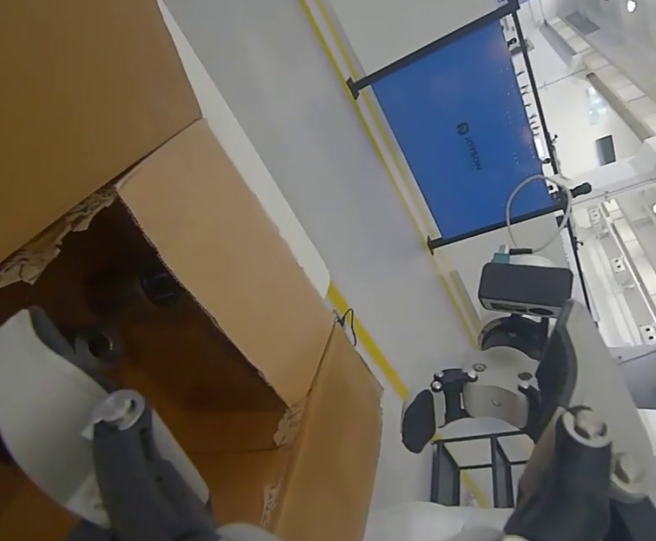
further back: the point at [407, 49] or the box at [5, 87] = the point at [407, 49]
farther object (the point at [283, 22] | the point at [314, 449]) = the point at [283, 22]
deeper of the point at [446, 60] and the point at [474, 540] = the point at [446, 60]
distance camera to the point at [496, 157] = 9.8 feet
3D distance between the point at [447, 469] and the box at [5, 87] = 9.3 feet
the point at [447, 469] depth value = 8.3 feet
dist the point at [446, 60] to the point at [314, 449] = 9.6 feet
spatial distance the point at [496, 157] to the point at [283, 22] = 5.6 feet
